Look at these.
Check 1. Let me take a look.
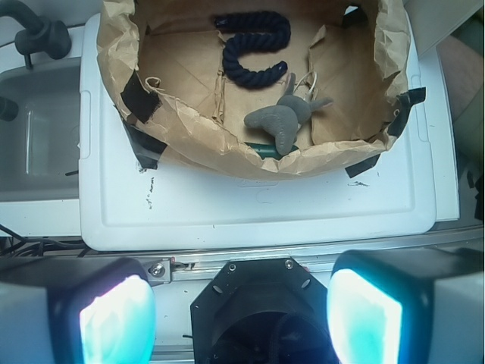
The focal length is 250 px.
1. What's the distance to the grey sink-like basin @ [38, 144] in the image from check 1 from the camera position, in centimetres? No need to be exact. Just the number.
30
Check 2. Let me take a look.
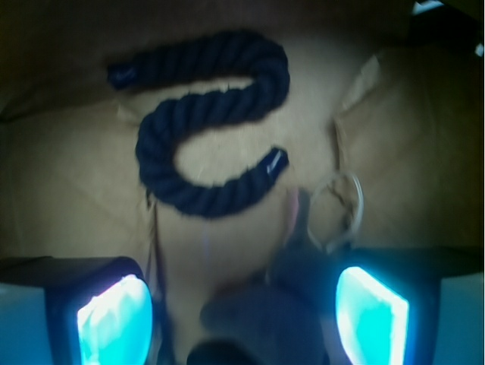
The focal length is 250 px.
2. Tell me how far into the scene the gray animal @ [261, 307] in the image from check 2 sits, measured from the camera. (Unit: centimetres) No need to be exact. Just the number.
10
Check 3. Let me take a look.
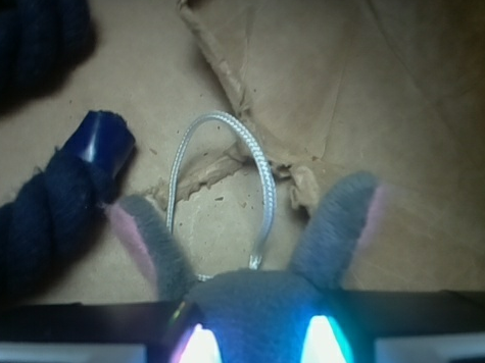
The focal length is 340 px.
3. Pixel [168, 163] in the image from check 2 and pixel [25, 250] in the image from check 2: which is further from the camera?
pixel [25, 250] in the image from check 2
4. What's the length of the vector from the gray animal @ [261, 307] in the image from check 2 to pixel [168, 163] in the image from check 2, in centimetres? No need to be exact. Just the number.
8
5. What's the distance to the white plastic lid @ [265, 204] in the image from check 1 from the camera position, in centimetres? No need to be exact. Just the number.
28
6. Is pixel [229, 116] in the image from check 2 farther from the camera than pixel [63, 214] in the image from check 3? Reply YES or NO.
YES
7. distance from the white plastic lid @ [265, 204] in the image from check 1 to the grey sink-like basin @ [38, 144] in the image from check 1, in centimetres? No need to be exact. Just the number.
29
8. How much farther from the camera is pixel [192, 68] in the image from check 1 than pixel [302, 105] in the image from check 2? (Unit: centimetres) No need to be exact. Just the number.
16
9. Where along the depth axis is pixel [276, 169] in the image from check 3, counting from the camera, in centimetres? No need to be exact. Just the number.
8
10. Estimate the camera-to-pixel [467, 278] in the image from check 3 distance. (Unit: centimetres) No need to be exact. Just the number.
8
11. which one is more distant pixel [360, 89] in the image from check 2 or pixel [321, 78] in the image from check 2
pixel [321, 78] in the image from check 2
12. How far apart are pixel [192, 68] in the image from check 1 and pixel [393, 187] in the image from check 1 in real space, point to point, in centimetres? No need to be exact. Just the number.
27
